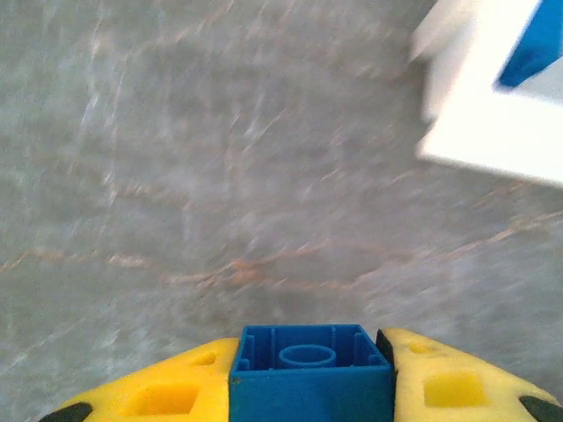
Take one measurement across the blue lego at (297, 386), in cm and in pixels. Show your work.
Actual size ~ 2.9 cm
Endpoints: (229, 386), (393, 386)
Size in pixels = 393 - 229 = 164 px
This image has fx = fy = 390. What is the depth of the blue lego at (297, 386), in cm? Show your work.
Distance = focal length * actual size / size in pixels = 390 * 2.9 / 164 = 6.9 cm
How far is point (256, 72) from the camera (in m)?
0.164
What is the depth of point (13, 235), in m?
0.140
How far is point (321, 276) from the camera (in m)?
0.158
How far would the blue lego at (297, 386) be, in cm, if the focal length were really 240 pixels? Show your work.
Distance = focal length * actual size / size in pixels = 240 * 2.9 / 164 = 4.2 cm
